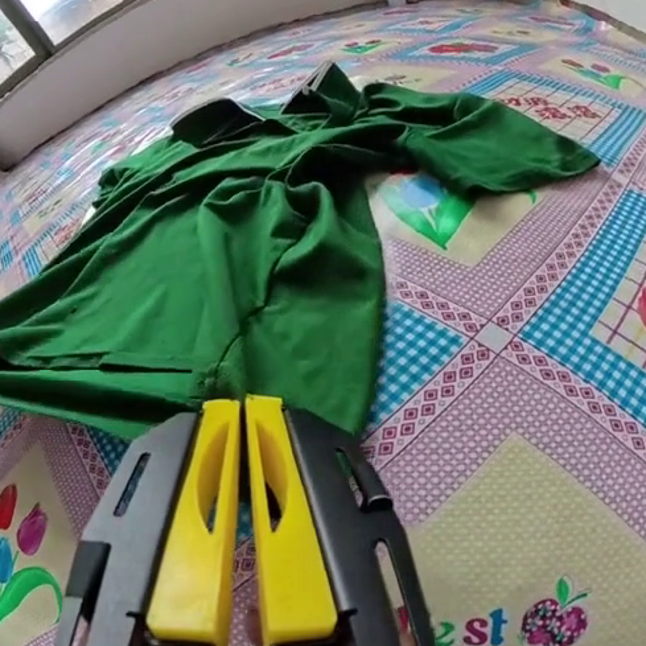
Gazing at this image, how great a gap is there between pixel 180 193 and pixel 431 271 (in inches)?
14.01

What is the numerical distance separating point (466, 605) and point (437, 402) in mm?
138

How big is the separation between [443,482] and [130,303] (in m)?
0.352

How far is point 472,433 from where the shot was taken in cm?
24.3

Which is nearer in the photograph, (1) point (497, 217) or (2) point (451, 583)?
(2) point (451, 583)

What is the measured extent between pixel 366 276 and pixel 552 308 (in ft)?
0.528

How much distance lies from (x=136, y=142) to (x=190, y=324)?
0.879 m

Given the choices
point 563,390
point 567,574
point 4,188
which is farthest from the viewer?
point 4,188

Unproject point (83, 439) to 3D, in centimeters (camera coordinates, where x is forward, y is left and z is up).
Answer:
(32.0, 24.5, -11.0)

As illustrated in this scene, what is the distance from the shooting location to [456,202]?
0.396 metres

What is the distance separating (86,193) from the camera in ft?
2.686

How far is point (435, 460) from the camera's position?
0.238m

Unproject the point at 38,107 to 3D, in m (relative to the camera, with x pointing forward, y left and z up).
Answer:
(1.690, 1.566, 1.414)

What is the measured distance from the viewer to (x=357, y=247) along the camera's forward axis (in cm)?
36.2

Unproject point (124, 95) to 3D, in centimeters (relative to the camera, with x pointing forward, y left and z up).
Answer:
(167.2, 95.6, 126.6)

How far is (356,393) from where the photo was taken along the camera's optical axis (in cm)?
27.1

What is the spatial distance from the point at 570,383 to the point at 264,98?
2.794 feet

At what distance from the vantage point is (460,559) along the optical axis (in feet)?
0.637

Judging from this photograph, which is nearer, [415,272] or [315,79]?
[415,272]

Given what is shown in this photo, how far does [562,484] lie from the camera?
0.206 metres

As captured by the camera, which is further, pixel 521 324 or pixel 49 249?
pixel 49 249

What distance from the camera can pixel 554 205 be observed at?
1.196 ft

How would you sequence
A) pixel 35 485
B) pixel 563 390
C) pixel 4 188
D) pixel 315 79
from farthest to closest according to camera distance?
pixel 4 188 > pixel 315 79 > pixel 35 485 > pixel 563 390
